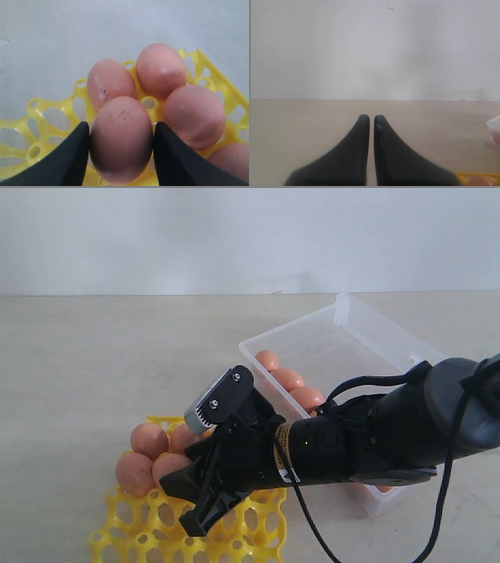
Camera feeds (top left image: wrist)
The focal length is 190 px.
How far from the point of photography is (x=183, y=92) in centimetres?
12.8

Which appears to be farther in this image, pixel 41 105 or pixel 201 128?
pixel 41 105

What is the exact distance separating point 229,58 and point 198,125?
0.486 ft

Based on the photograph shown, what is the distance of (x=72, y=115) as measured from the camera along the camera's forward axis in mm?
196

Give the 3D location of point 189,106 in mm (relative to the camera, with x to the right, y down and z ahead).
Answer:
(41, 14, 122)

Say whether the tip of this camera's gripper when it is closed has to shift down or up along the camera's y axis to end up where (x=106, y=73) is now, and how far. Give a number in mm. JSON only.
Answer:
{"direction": "up", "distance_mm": 41}

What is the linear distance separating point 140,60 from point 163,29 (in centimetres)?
14.4

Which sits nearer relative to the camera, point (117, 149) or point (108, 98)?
point (117, 149)

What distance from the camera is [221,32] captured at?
10.24 inches

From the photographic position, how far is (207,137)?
4.82 inches

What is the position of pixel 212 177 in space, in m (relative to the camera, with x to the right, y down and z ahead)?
(0.030, 0.031, 0.065)

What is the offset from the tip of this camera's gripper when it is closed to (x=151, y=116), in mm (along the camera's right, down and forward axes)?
(22, -7, 29)

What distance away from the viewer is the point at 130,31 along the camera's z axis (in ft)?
0.97

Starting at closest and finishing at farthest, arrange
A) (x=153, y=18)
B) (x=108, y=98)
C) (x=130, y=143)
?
(x=130, y=143) < (x=108, y=98) < (x=153, y=18)

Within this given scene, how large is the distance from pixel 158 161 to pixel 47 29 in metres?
0.31

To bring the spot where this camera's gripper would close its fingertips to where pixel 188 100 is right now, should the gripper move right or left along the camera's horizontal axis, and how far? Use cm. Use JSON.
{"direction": "right", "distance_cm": 4.2}

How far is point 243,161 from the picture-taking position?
99 mm

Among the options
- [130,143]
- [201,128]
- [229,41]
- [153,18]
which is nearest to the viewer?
[130,143]

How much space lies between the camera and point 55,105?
0.623ft

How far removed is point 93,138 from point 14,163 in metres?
0.12

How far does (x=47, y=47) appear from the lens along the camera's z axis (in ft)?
1.01

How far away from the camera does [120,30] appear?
0.30m

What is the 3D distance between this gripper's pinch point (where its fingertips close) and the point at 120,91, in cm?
4.3

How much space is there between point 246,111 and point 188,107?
0.228 ft

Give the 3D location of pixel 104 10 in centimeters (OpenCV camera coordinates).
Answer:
(-3.6, -13.3, 34.4)

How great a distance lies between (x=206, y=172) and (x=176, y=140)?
2.5 cm

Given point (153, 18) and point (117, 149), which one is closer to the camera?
point (117, 149)
